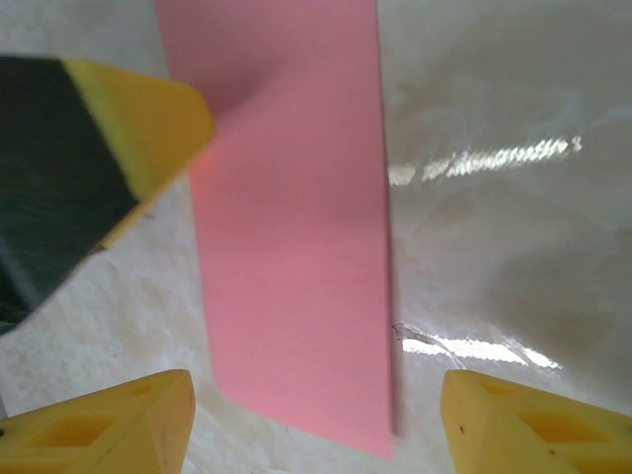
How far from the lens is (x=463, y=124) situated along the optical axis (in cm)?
10.0

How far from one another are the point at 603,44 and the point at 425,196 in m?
0.050

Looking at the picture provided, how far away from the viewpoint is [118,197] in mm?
88

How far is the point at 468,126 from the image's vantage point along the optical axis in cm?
9.9

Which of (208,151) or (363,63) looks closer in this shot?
(363,63)

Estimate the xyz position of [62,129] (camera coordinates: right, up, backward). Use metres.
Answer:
(-0.053, 0.023, -0.080)

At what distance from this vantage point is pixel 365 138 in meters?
0.117

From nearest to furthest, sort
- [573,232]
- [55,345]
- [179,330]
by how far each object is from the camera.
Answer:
[573,232] < [179,330] < [55,345]

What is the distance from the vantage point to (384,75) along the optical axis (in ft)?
0.358

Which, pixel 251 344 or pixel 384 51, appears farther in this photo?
pixel 251 344

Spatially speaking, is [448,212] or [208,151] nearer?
[448,212]

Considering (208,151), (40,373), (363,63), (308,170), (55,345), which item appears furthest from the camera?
(40,373)

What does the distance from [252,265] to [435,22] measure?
107mm

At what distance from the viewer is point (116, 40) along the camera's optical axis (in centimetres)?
18.0

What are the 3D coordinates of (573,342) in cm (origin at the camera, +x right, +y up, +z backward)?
(6.4, -2.5, -9.6)

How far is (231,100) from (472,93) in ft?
0.288

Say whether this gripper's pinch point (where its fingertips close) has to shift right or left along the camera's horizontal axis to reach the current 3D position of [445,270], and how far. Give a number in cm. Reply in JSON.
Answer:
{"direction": "right", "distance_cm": 3.7}

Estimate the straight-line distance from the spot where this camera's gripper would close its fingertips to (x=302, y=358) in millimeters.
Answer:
65

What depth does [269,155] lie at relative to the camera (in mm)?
141

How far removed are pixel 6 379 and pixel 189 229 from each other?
496 millimetres

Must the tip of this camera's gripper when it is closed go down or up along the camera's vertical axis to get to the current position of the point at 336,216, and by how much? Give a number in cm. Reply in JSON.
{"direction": "up", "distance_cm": 4.3}

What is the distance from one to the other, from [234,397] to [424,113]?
0.159 meters

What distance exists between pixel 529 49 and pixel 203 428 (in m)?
0.228

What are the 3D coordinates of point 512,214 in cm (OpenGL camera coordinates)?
(5.0, 0.7, -9.8)

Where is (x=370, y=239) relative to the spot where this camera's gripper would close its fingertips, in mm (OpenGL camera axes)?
(17, 36, -31)

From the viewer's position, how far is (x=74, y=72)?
3.28 inches

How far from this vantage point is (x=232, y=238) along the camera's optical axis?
0.539ft
